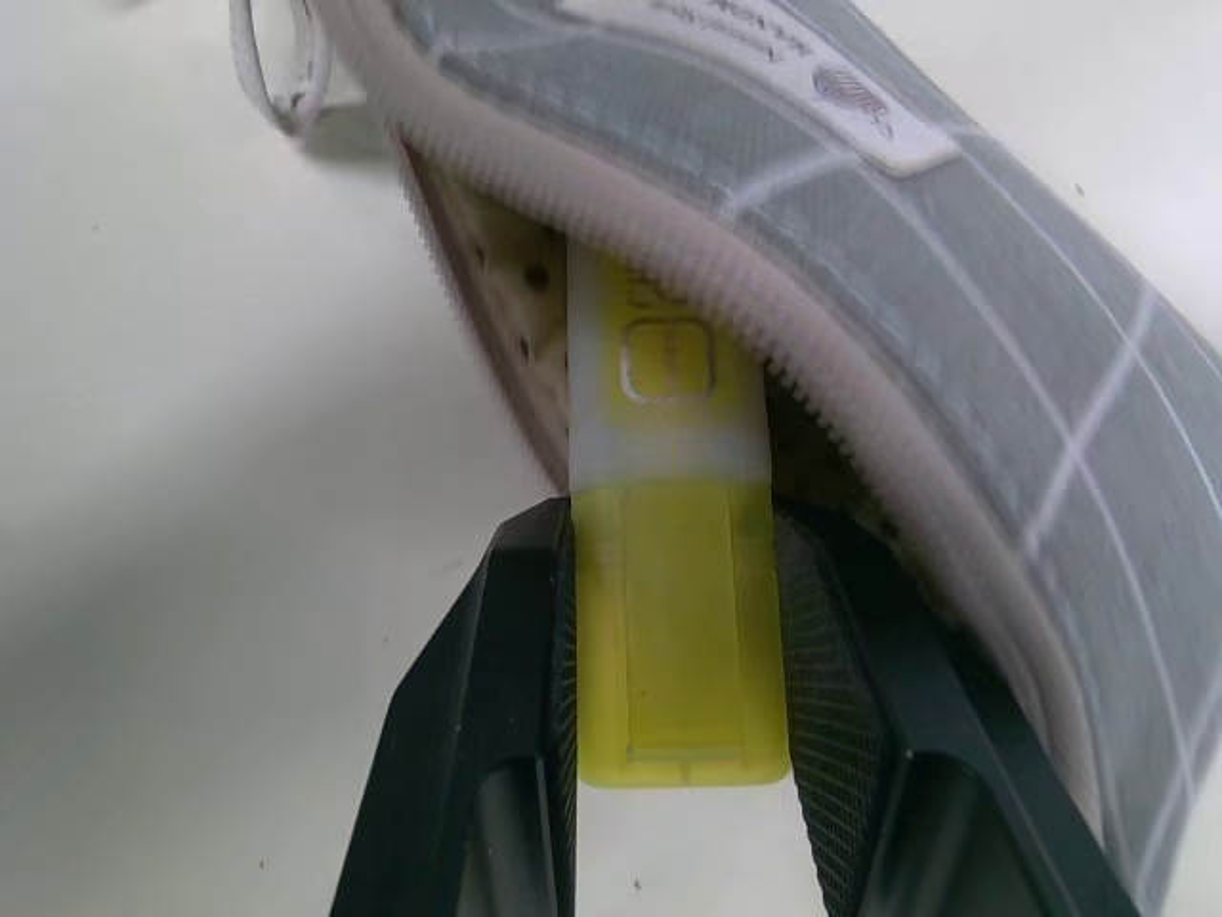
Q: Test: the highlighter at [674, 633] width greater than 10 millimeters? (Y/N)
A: Y.
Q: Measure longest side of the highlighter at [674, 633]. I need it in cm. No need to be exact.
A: I'd guess 6 centimeters.
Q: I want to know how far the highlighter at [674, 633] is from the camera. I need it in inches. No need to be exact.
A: The camera is 3 inches from the highlighter at [674, 633].
